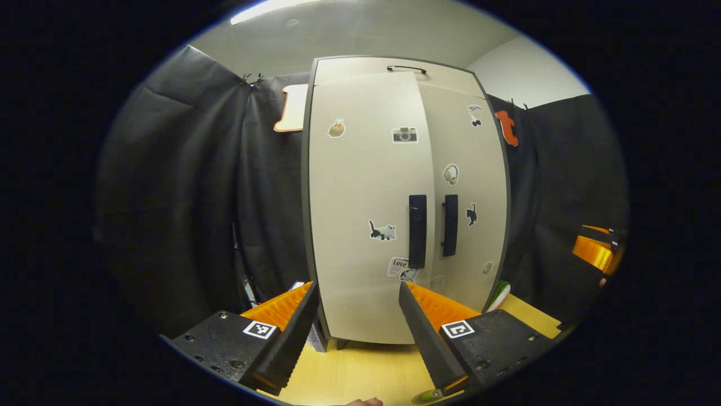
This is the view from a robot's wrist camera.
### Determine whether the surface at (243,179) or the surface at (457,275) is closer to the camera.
The surface at (457,275)

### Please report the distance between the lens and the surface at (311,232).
Roughly 36.9 cm

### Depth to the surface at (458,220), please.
Roughly 36.2 cm

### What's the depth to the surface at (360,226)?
Roughly 36.5 cm

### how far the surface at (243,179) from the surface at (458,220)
Roughly 80.0 cm

